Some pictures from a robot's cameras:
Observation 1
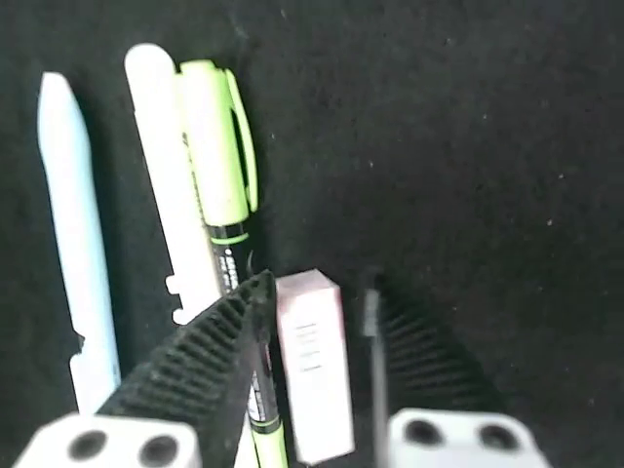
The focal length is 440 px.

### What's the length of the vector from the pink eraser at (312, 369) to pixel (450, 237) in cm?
It comes to 6.1 centimeters.

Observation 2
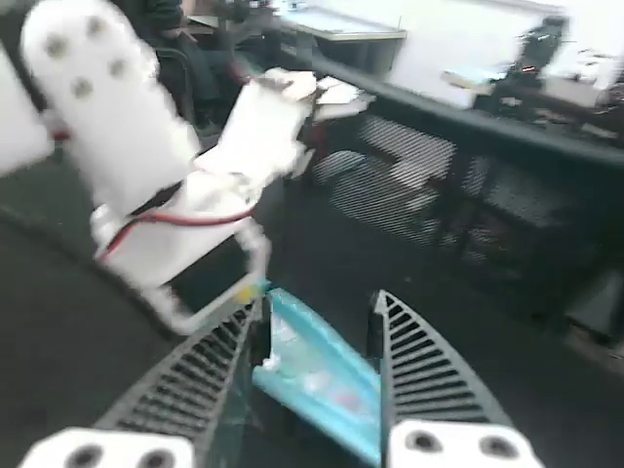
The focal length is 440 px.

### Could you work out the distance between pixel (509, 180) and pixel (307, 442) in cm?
Around 33.6 centimeters, point to point.

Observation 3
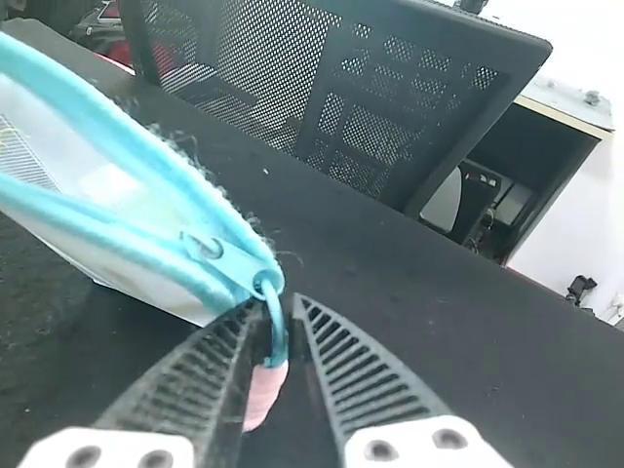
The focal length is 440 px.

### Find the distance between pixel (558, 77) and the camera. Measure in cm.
Roughly 145.2 centimeters from the viewpoint.

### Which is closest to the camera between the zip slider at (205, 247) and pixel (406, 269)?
Pretty sure it's the zip slider at (205, 247).

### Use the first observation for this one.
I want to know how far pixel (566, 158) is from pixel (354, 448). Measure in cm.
The distance is about 12.4 centimeters.

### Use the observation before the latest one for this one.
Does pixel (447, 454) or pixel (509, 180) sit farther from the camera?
The farther one is pixel (509, 180).

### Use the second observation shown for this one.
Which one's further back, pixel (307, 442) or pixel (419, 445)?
Pixel (307, 442) is further away.

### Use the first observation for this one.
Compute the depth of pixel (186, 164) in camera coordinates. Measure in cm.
Around 12.4 centimeters.

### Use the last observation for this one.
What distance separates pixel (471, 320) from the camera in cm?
Looks like 35.8 centimeters.

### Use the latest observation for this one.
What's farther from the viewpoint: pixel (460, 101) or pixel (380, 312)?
Probably pixel (460, 101).

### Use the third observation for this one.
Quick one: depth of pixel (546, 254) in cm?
Somewhere near 159.1 centimeters.

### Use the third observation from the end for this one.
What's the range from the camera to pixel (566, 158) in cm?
Roughly 13.1 centimeters.

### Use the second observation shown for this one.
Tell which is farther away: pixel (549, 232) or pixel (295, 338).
Pixel (549, 232) is farther.

